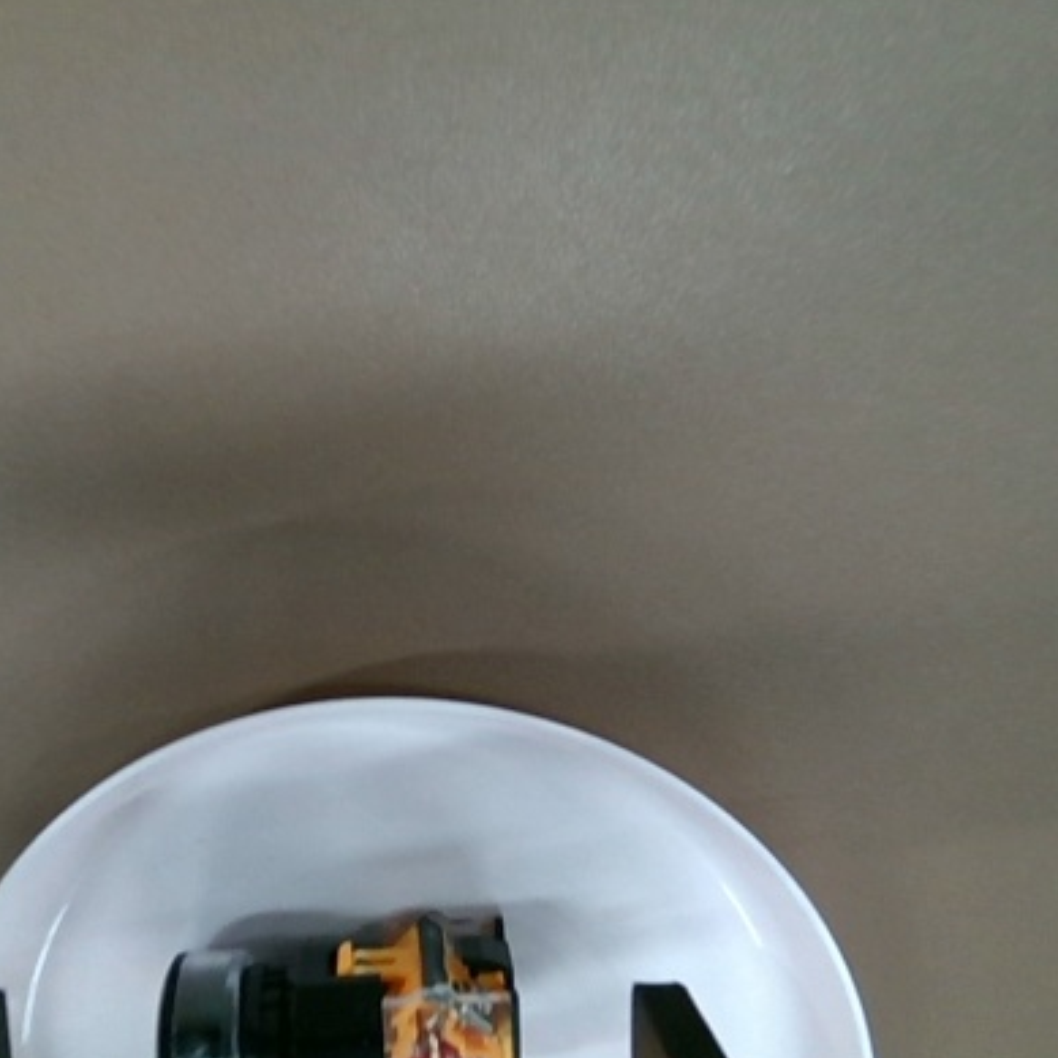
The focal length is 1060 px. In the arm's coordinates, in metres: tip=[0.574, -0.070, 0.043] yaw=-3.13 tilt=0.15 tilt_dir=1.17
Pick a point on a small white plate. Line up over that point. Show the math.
Small white plate: pixel (349, 809)
Spot straight below the gripper: (347, 860)
Offset right in the image ≈ 0.000 m
Offset up in the image ≈ 0.012 m
Image right, in the arm's axes = (cos(yaw), sin(yaw)) = (cos(-3.13), sin(-3.13)) = (-1.000, -0.012)
Image up, in the arm's axes = (-sin(yaw), cos(yaw)) = (0.012, -1.000)
Move = offset right × image right + offset up × image up = 0.000 × (-1.000, -0.012) + 0.012 × (0.012, -1.000) = (0.000, -0.012) m
Target = tip + move = (0.574, -0.070) + (0.000, -0.012) = (0.574, -0.082) m
Length of the move = √(0.000² + (-0.012)²) = 0.012 m
Lined up to begin with (within 0.02 m)? 0.012 < 0.02, so yes
